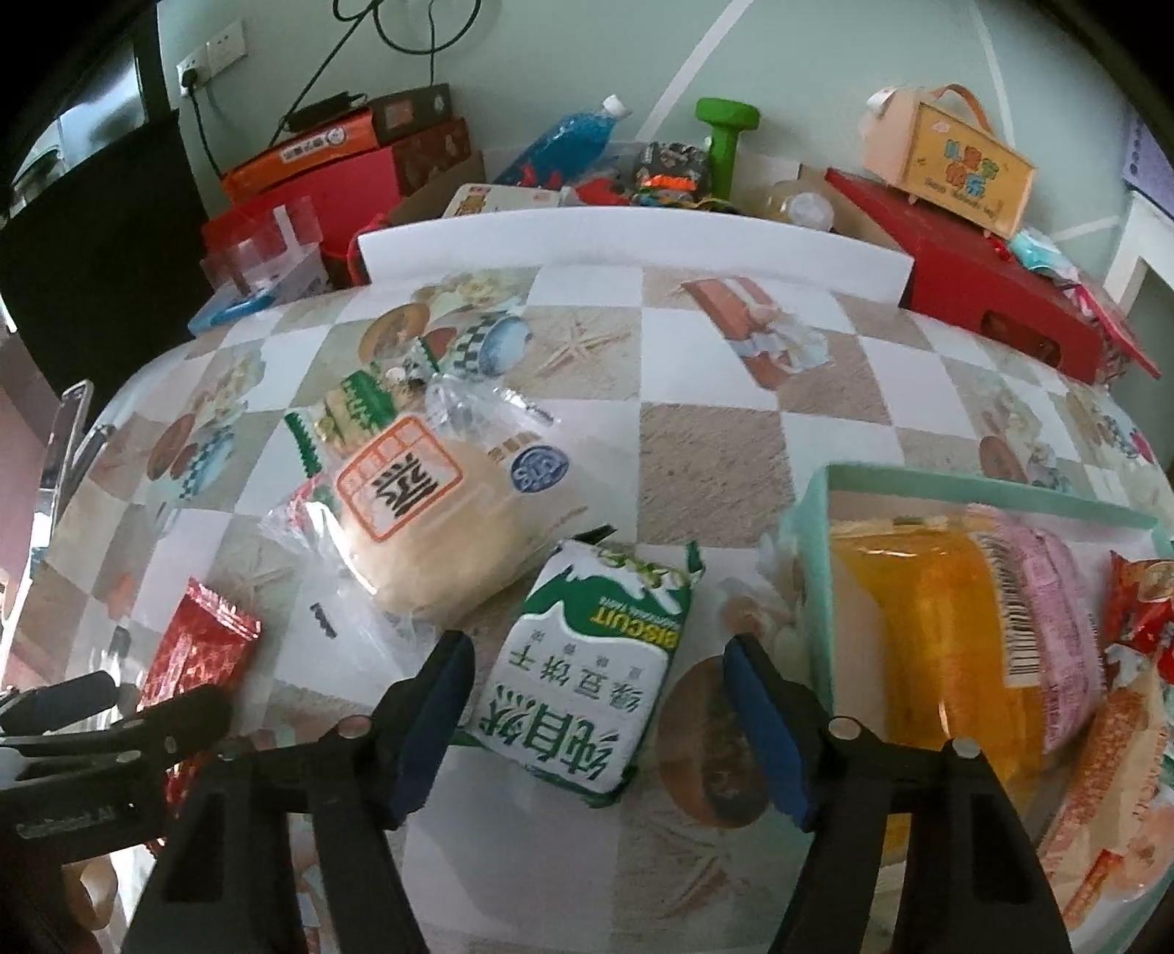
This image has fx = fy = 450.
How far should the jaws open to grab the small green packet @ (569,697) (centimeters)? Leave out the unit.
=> 3.9
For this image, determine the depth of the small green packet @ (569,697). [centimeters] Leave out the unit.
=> 10.1
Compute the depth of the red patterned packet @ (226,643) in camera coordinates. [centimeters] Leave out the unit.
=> 11.9
